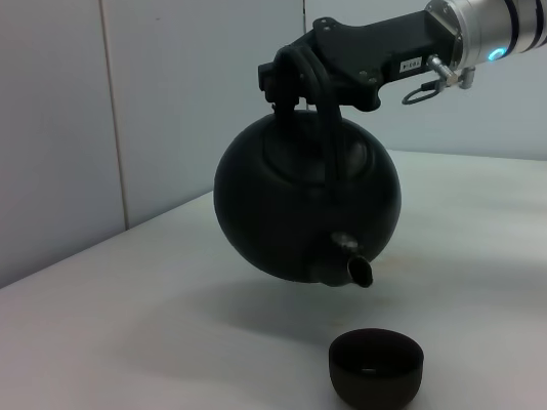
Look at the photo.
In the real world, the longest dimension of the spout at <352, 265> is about 1.5 inches.
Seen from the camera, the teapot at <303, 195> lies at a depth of 15.0 inches.
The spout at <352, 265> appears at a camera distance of 14.4 inches.
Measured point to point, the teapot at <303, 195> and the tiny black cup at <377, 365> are 4.3 inches apart.
